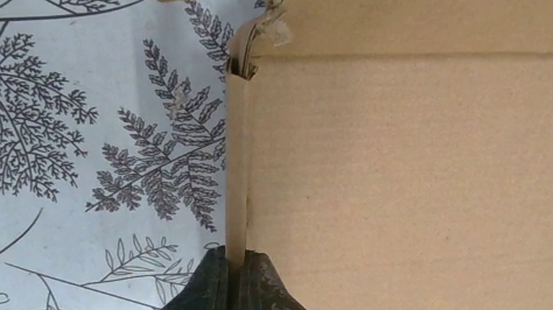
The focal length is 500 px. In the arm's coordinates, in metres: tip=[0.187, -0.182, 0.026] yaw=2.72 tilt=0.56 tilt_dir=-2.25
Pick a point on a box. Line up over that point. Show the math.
Box: pixel (484, 78)
Where the gripper would land: (233, 239)
Gap right in the image ≈ 0.078 m
Gap up in the image ≈ 0.053 m
Image right, in the arm's axes = (cos(yaw), sin(yaw)) = (cos(2.72), sin(2.72)) = (-0.912, 0.409)
Image up, in the arm's axes = (-sin(yaw), cos(yaw)) = (-0.409, -0.912)
Move = gap right * image right + gap up * image up = 0.078 * (-0.912, 0.409) + 0.053 * (-0.409, -0.912) = (-0.093, -0.016) m
New position = tip + move = (0.187, -0.182) + (-0.093, -0.016) = (0.094, -0.198) m
Length of the move = sqrt((-0.093)^2 + (-0.016)^2) = 0.094 m
Already lined up (within 0.02 m)? 0.094 >= 0.02, so no
